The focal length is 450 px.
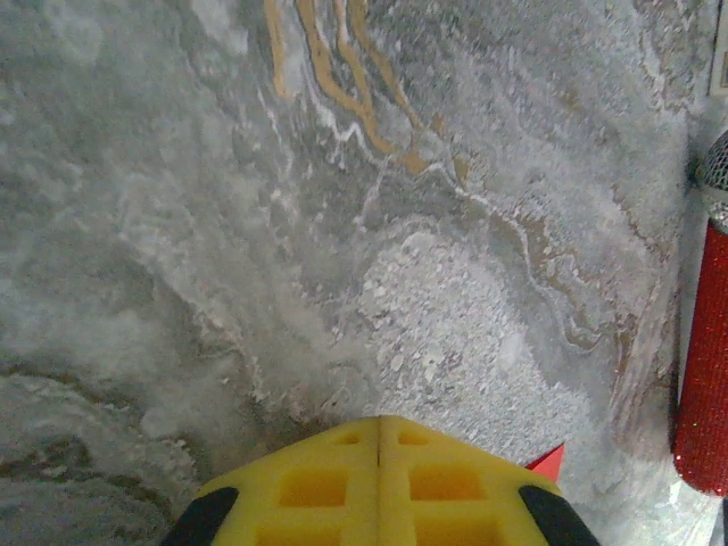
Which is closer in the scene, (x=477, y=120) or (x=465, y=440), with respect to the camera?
(x=477, y=120)

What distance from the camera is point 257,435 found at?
0.083 metres

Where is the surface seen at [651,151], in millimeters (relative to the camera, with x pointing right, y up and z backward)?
(107, 46, -168)

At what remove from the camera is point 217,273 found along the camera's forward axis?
7.2cm

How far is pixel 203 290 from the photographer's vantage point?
0.232 feet

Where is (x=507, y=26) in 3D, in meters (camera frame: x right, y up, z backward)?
(0.032, 0.057, -0.102)

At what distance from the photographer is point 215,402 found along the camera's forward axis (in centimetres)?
7.7

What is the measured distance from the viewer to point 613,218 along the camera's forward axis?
0.524 ft

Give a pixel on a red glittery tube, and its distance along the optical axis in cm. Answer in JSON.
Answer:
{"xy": [705, 341], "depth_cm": 23.2}

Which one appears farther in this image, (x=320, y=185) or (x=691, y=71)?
(x=691, y=71)

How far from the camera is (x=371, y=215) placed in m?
0.089

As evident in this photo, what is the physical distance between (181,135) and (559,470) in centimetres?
18.6

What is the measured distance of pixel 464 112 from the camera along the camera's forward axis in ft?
0.325

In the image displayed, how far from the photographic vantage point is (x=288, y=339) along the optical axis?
8.3 centimetres

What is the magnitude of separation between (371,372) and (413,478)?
0.103 ft

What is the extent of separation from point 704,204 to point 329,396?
20.3 cm

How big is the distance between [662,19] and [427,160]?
0.120 meters

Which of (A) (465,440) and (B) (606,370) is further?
(B) (606,370)
